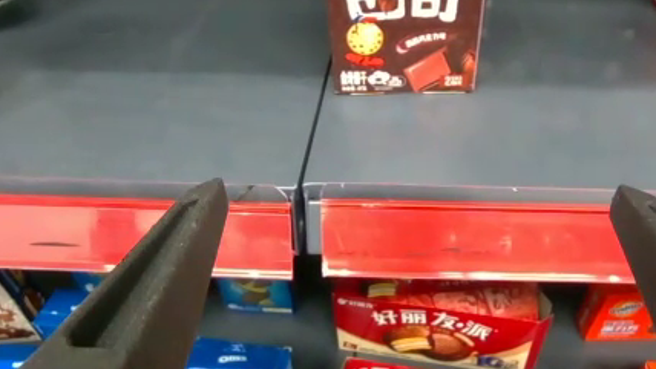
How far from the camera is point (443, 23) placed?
317 millimetres

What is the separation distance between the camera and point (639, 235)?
10.1 cm

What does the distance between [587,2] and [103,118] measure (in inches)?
16.30

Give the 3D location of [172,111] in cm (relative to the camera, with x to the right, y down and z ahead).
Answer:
(-9.8, -4.7, 34.0)

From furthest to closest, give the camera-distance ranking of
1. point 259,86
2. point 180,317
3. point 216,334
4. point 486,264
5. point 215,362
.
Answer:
point 216,334 > point 215,362 > point 259,86 > point 486,264 > point 180,317

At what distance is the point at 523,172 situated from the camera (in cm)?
26.7

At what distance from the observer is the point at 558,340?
0.605 meters

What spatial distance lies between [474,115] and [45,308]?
20.43 inches

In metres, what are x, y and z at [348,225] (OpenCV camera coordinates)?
(0.012, 0.022, 0.271)

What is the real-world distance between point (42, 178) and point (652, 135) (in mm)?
348

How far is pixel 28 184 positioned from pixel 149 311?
0.801ft

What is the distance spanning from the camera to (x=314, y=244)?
277mm

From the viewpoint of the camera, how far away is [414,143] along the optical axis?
11.72 inches

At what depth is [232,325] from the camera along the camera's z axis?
67.7 centimetres

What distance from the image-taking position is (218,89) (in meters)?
0.359

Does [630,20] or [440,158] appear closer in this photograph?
[440,158]

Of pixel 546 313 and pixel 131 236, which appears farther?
pixel 546 313

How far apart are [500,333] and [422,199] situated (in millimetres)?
358

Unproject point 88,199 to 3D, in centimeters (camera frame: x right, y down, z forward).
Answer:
(-12.5, 0.8, 28.2)

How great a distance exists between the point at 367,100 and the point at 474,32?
82 mm

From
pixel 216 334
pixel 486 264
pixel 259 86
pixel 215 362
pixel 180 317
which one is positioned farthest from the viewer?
pixel 216 334

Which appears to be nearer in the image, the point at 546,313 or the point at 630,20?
the point at 630,20

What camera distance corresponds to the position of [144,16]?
0.457m
